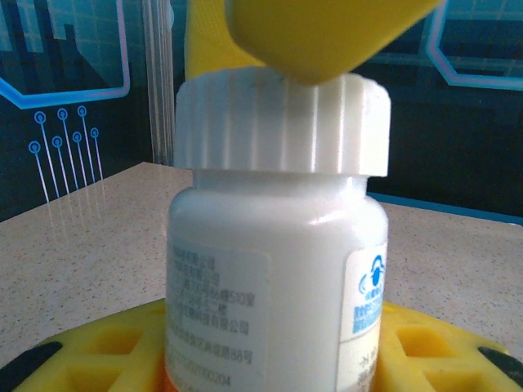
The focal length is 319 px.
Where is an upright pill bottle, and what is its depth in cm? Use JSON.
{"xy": [274, 269], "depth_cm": 4.6}
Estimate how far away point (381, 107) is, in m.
0.053
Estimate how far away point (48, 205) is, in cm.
46.9
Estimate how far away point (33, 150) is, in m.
0.448
